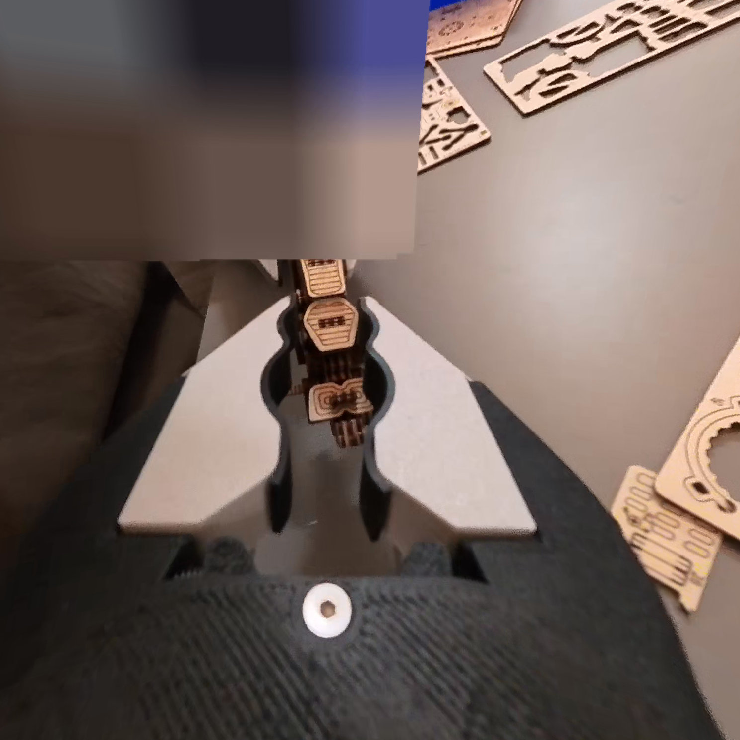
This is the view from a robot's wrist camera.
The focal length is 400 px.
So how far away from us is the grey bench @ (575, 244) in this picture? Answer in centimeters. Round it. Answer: 22 centimeters, roughly.
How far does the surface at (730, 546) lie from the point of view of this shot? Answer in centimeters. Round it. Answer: The surface at (730, 546) sits about 15 centimeters away.
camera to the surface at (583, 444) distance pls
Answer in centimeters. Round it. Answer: Looks like 18 centimeters.
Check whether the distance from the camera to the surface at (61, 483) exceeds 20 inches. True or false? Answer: false
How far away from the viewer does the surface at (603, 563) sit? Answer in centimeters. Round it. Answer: Looks like 7 centimeters.
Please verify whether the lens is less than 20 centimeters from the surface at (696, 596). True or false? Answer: true
